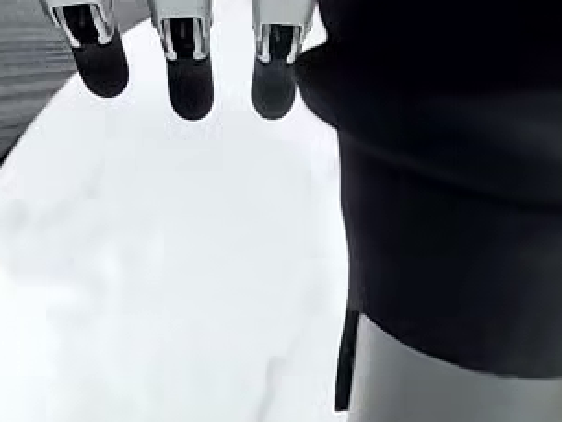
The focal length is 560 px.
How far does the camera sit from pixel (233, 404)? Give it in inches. ~12.3 inches.
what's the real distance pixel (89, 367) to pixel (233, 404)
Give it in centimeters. ~8.6 centimeters.
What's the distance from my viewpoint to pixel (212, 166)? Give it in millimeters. ~342 millimeters.
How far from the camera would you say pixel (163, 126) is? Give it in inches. ~12.8 inches.
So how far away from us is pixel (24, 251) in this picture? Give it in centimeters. ~25.9 centimeters.
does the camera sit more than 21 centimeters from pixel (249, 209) Yes.
